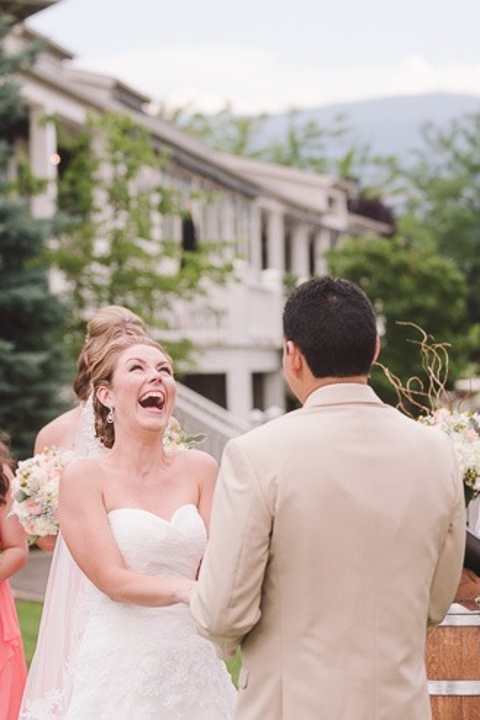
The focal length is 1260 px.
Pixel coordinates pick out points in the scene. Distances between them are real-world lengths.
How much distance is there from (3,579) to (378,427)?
2536 mm

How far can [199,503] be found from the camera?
14.6 ft

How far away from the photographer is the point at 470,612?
15.6ft

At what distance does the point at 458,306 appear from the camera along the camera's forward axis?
103ft

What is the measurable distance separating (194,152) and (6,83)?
1362 centimetres

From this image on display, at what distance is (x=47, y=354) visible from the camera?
1632 cm

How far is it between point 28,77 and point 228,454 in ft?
60.4

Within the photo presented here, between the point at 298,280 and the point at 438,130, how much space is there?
79.9ft

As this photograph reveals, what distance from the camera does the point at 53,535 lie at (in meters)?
5.07

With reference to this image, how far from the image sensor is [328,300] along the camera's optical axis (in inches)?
124

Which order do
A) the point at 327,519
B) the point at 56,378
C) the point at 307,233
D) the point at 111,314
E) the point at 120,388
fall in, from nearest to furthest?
the point at 327,519
the point at 120,388
the point at 111,314
the point at 56,378
the point at 307,233

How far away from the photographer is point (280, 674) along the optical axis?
310cm

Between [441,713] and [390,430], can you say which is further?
[441,713]

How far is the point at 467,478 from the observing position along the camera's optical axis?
16.3ft

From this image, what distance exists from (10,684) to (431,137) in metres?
54.9

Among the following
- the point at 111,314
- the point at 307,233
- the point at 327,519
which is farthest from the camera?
the point at 307,233

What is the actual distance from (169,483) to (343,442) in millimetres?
1394

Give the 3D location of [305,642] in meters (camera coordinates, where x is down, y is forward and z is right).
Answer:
(0.69, 3.08, 0.16)

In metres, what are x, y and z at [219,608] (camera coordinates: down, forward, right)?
(0.61, 3.05, -0.05)

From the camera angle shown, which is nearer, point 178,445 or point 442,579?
point 442,579

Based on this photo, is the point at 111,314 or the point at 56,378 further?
the point at 56,378

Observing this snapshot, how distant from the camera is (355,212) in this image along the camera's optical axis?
197 ft

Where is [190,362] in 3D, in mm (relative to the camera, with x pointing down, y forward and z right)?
(36, 20436, -807)
